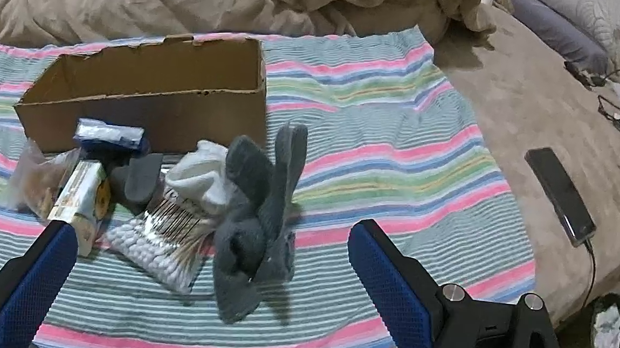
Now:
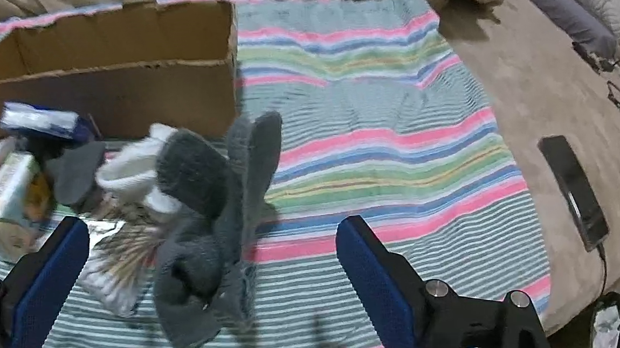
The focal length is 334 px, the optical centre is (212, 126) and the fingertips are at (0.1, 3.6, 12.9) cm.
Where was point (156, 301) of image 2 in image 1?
[213, 274]
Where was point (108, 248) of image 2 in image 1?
[170, 236]
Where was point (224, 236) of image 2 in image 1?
[267, 218]
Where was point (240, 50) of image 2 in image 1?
[267, 81]
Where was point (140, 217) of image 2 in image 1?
[195, 212]
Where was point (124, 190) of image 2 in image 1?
[187, 188]
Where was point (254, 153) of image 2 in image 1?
[293, 153]
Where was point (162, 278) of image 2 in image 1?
[221, 251]
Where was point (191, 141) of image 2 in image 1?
[248, 144]
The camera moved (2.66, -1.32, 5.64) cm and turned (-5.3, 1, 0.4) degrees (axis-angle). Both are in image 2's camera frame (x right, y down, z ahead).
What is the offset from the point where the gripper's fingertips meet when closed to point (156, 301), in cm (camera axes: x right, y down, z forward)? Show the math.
Match in image 1: (213, 274)
Lens distortion: too large to triangulate
Estimated depth ≈ 14.5 cm
Right of the camera ≈ -2.8 cm
Down from the camera ≈ 8.6 cm
From the fingertips = (right, down, depth) - fingertips = (-2.8, 8.6, 14.5) - (0.1, 3.6, 12.9) = (-2.9, 5.0, 1.6) cm
Is that point where the fingertips would close? no
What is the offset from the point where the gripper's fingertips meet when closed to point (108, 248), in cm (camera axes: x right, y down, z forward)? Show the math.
Match in image 1: (170, 236)
Lens distortion: too large to triangulate
Estimated depth ≈ 17.4 cm
Right of the camera ≈ -5.9 cm
Down from the camera ≈ 7.0 cm
From the fingertips = (right, down, depth) - fingertips = (-5.9, 7.0, 17.4) - (0.1, 3.6, 12.9) = (-6.0, 3.4, 4.5) cm
Is that point where the fingertips would close? no
